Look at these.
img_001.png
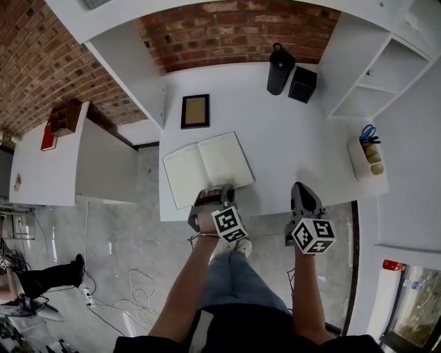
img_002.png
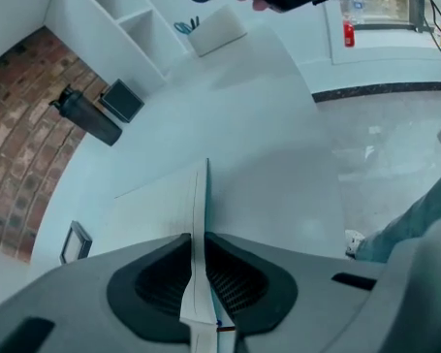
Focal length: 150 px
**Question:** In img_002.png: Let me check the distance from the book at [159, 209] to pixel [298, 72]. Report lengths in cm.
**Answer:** 27.0 cm

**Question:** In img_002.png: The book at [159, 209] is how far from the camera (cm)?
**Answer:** 16.1 cm

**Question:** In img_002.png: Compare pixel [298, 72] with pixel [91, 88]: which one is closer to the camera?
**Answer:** pixel [298, 72]

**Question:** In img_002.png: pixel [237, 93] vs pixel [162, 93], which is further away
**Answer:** pixel [162, 93]

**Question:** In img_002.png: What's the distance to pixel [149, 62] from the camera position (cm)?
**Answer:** 33.7 cm

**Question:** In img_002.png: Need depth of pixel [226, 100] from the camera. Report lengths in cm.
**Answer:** 22.0 cm

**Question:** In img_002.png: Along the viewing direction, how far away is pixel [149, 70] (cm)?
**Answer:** 35.9 cm

